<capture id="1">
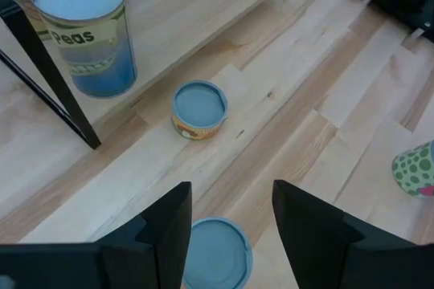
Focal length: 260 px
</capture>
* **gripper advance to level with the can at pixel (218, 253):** 8.1 centimetres.
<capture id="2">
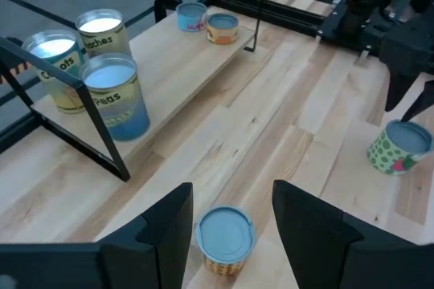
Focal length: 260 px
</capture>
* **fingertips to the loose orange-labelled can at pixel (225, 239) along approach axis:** 13.6 centimetres.
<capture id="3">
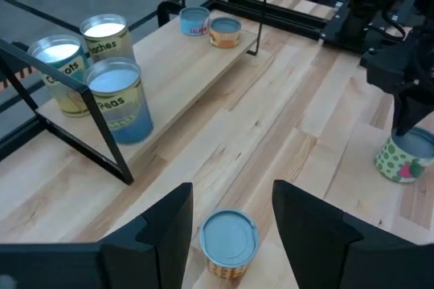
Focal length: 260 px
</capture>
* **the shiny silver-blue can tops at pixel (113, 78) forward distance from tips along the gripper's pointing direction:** 22.5 centimetres.
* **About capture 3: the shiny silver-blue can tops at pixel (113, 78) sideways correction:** 12.5 centimetres to the left.
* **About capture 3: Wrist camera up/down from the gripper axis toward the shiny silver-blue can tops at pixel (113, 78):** Up.
